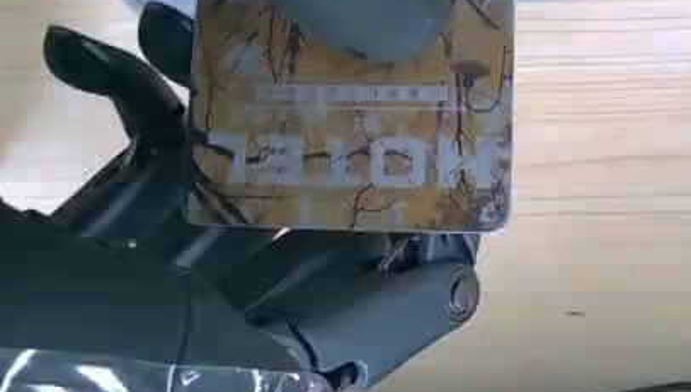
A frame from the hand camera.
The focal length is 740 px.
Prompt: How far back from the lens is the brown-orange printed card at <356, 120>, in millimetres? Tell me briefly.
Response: Maybe 120 millimeters.

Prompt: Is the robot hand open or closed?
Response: It is partly closed, with its dark fingers curled behind a card it is holding.

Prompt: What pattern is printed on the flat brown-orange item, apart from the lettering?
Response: It has a pattern of dark, thin, tree-like branches.

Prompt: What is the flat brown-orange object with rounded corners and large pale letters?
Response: It is a printed card.

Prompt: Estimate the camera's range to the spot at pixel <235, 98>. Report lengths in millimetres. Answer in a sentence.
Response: The depth is 123 millimeters.

